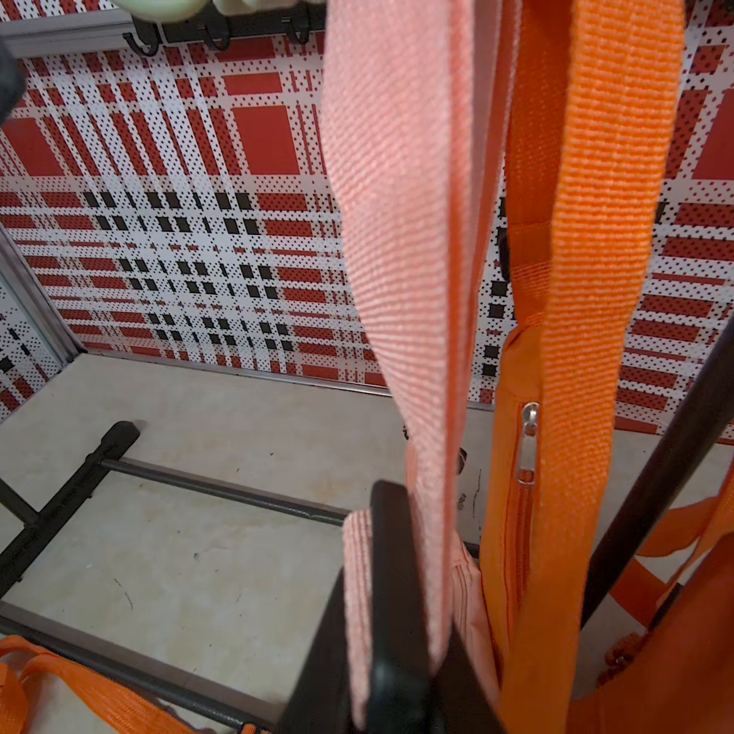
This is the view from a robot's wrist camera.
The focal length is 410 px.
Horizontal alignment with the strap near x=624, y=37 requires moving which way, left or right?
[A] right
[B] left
A
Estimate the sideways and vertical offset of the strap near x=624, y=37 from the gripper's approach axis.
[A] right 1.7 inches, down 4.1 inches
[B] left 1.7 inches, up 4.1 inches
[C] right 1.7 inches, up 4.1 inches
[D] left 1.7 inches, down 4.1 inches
C
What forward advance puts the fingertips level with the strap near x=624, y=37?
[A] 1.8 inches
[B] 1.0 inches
B
